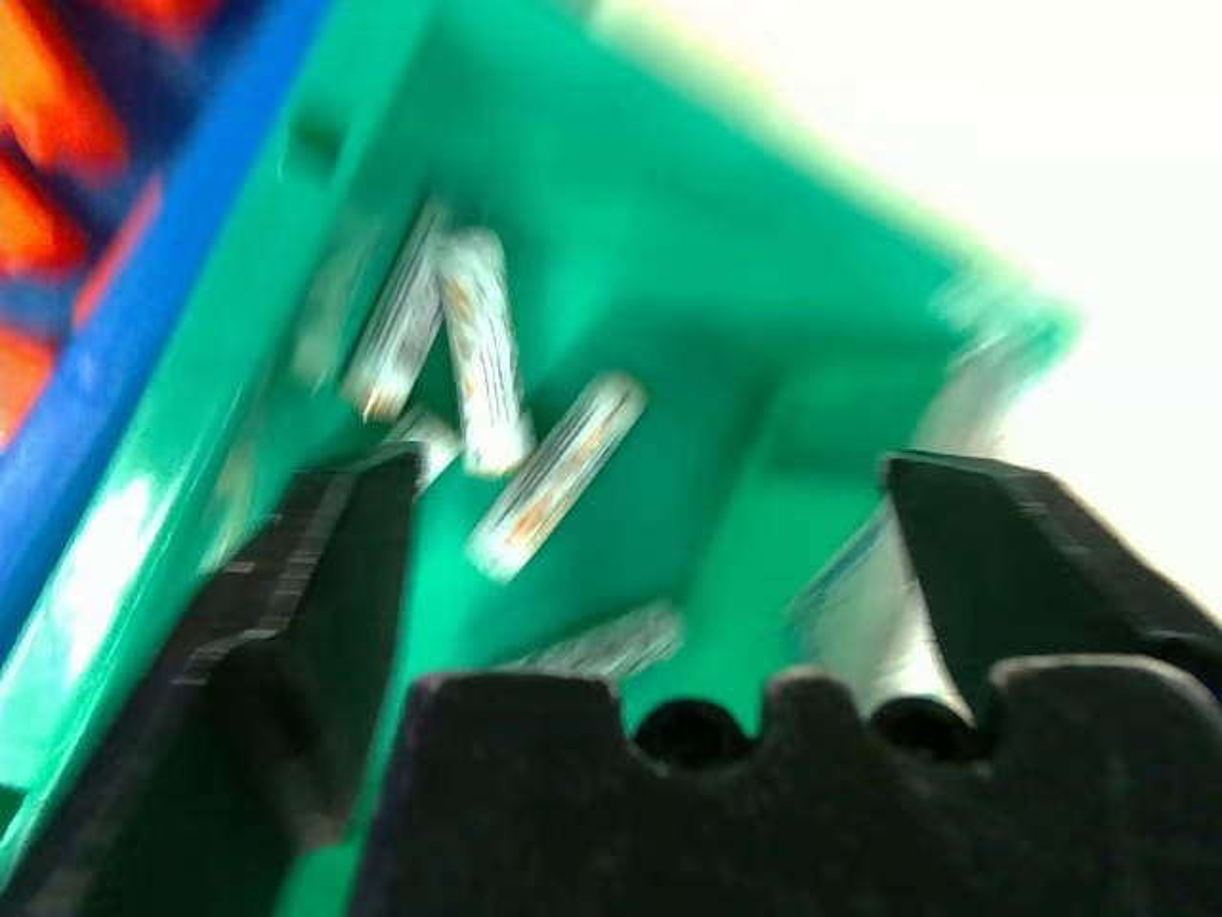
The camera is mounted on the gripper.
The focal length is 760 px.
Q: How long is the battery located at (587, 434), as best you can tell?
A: It's about 6.6 cm long.
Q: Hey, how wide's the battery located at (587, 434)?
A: Around 1.7 cm across.
